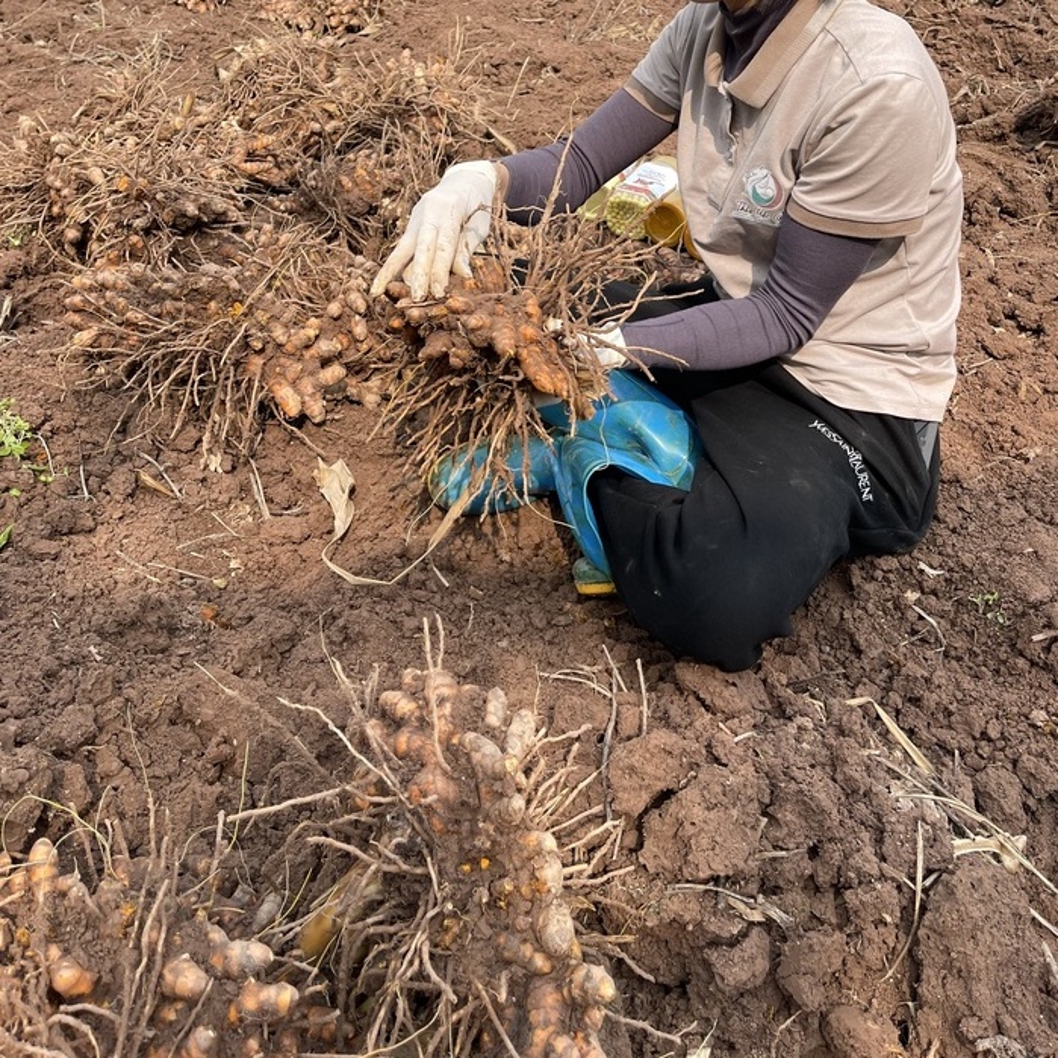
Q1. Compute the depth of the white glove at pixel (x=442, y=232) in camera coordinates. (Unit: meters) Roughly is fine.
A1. ~1.45 m

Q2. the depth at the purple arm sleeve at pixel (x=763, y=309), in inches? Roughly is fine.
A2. ~55 in

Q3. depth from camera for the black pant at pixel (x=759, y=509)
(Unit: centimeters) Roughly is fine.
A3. ~140 cm

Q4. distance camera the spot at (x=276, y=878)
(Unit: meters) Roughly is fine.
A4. ~1.19 m

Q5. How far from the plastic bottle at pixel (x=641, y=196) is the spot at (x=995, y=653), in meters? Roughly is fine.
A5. ~0.87 m

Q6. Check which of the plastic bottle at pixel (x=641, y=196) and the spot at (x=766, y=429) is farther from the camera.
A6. the plastic bottle at pixel (x=641, y=196)

